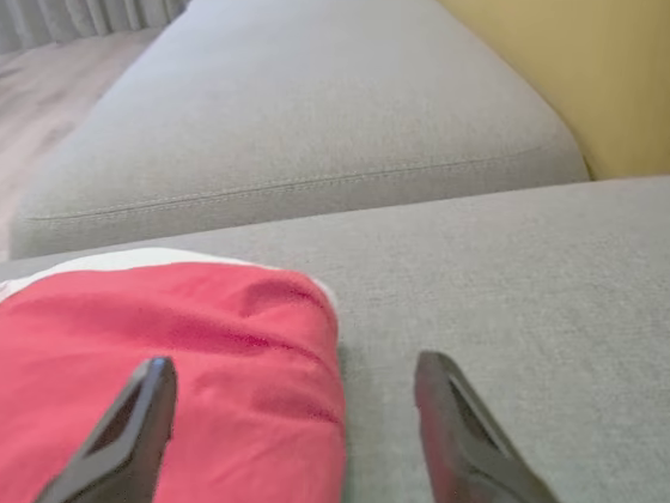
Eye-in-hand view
Operator: Depth reading at point (439, 218)? No need to be exact.
Robot: Around 0.36 m
Operator: Report the point-to-point distance between point (483, 212) and point (32, 79). No need to be exact.
Robot: Around 2.91 m
Operator: closest to cam between point (19, 483) and point (483, 212)?
Robot: Point (19, 483)
Operator: Tell me which of point (166, 191) and point (18, 418) sits nearer to the lens.
Robot: Point (18, 418)
Operator: Estimate the distance from the camera to point (32, 79). No need to be exact.
Robot: Around 2.74 m
Operator: what depth is point (302, 311) at
No need to be exact.
Robot: Around 0.20 m
